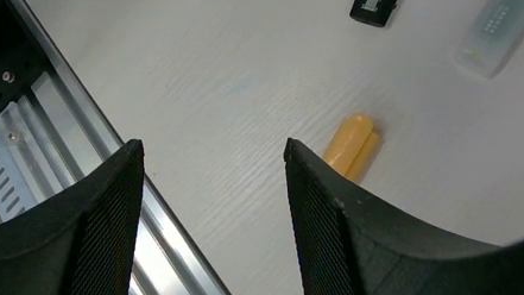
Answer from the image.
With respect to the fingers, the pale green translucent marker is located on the right.
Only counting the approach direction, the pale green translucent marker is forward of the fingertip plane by 121 mm.
